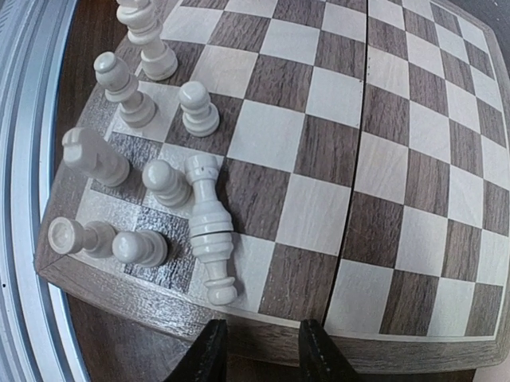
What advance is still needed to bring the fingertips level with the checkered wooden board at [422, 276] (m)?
approximately 0.020m
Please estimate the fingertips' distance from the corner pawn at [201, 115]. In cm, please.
approximately 8.9cm
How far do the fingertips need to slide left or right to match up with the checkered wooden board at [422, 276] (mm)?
77mm to the right
